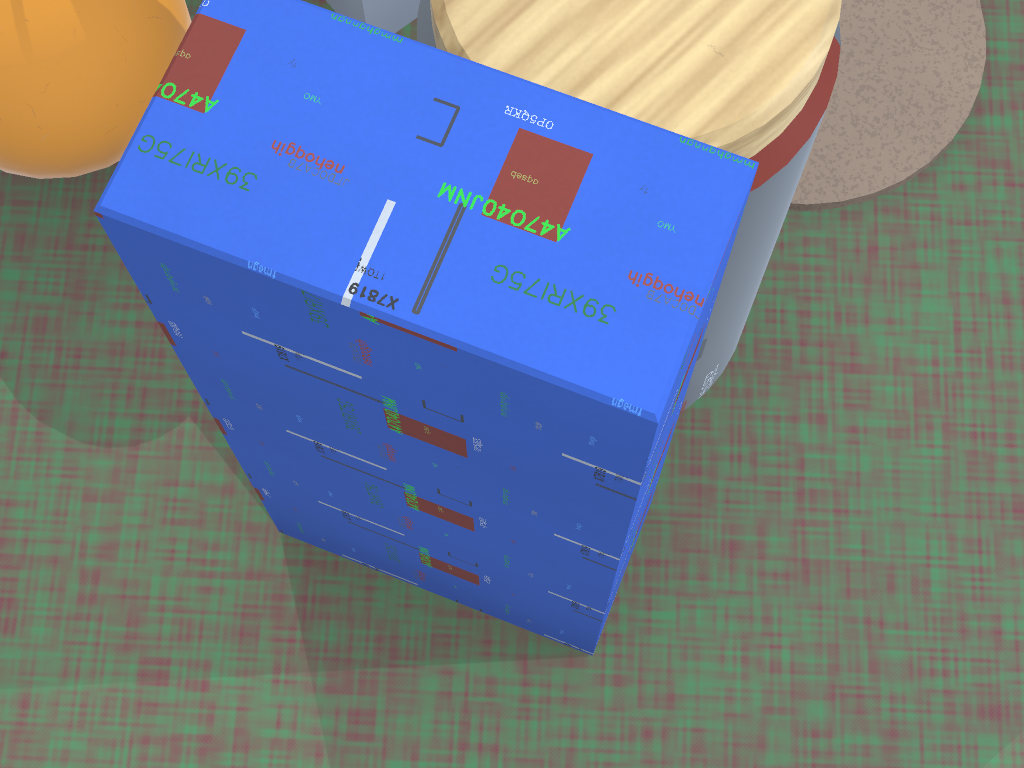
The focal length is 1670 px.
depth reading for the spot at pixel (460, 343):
215mm
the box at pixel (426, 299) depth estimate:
216mm
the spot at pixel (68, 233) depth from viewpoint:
422mm
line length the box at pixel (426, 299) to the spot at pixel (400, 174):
18mm
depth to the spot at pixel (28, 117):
379mm
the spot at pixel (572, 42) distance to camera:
268mm
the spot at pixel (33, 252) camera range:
420mm
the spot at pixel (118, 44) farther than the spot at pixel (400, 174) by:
158mm
